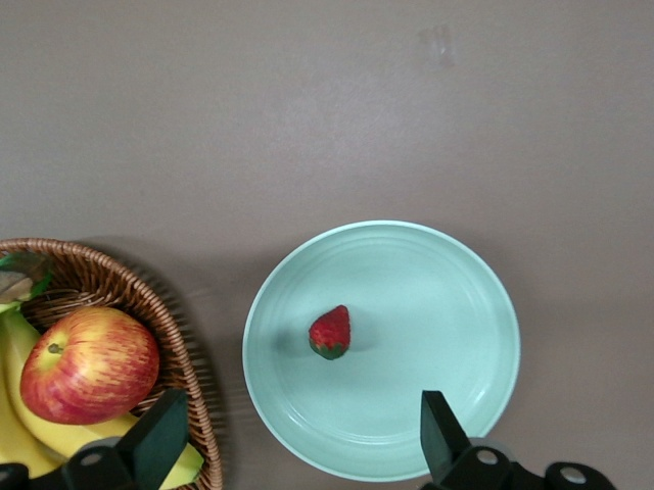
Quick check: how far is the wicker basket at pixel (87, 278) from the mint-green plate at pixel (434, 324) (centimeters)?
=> About 25.6 centimetres.
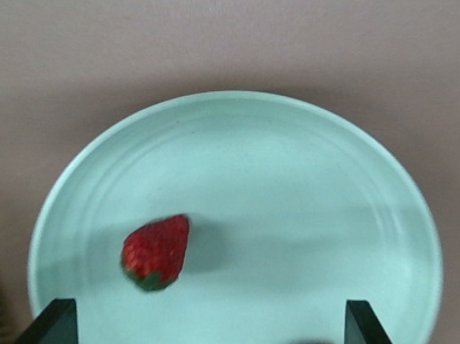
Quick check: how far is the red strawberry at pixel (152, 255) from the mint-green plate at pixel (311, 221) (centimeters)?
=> About 8.2 centimetres.
